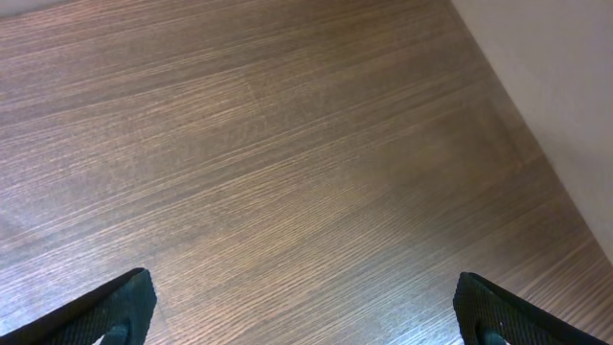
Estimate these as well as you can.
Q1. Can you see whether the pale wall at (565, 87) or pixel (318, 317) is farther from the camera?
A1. The pale wall at (565, 87) is farther.

